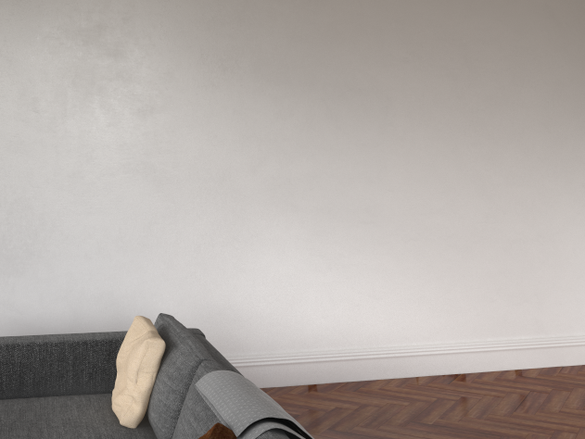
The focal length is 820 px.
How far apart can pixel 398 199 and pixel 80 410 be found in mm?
3023

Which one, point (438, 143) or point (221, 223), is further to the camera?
point (438, 143)

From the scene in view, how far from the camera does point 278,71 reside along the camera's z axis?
5.86 metres

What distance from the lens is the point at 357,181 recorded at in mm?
6107

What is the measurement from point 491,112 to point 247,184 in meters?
2.07

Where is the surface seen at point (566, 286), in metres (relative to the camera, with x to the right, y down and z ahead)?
(2.26, 0.55, 6.75)

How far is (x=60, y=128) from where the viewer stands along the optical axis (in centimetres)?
542

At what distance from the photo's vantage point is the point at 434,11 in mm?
6201

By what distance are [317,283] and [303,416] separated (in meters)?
1.09

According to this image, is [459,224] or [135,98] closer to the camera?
[135,98]

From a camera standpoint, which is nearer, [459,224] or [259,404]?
[259,404]

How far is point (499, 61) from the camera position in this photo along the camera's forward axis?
6407 millimetres

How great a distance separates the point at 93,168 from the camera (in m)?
5.51

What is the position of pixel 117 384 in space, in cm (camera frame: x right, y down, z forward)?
(-88, 84, 420)

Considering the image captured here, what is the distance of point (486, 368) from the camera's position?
655cm

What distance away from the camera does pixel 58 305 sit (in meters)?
5.50

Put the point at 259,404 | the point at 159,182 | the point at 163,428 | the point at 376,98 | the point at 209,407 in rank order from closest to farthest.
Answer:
1. the point at 259,404
2. the point at 209,407
3. the point at 163,428
4. the point at 159,182
5. the point at 376,98

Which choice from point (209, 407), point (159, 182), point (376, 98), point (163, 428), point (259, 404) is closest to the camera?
point (259, 404)

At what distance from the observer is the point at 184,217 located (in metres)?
5.72

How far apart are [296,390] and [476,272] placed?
5.67 feet

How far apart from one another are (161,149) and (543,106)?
10.2 ft

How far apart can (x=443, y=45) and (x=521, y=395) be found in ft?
8.73

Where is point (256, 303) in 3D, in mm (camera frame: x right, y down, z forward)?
(-258, 601, 5929)
